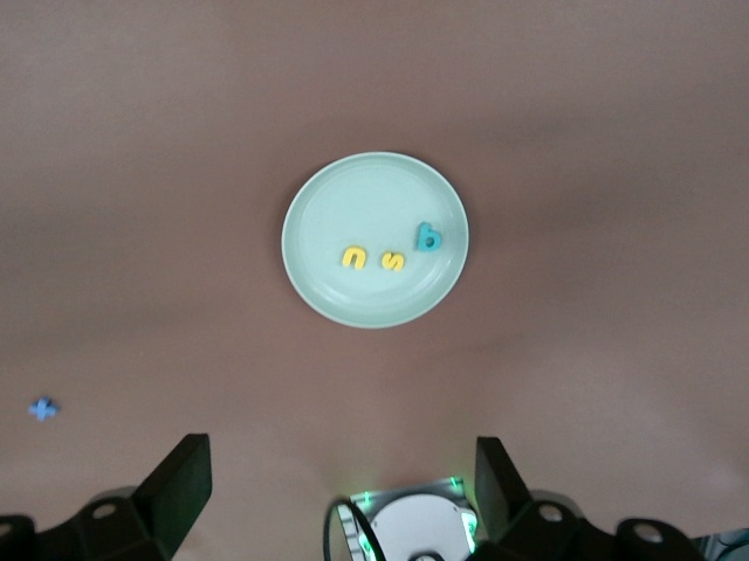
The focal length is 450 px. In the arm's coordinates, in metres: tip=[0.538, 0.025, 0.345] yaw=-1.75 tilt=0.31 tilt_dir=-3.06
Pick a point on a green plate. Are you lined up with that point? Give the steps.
Green plate: at (351, 193)
Where the gripper would land: (336, 207)
Gap right in the image ≈ 0.017 m
Gap up in the image ≈ 0.014 m
Image right, in the arm's axes = (cos(yaw), sin(yaw)) = (cos(-1.75), sin(-1.75)) = (-0.178, -0.984)
Image up, in the arm's axes = (-sin(yaw), cos(yaw)) = (0.984, -0.178)
Move = gap right × image right + gap up × image up = 0.017 × (-0.178, -0.984) + 0.014 × (0.984, -0.178) = (0.011, -0.019) m
Goal = tip + move = (0.538, 0.025) + (0.011, -0.019) = (0.549, 0.006) m
Distance to move = √(0.011² + (-0.019)²) = 0.022 m
Lined up (within 0.02 m)? 0.022 ≥ 0.02, so no
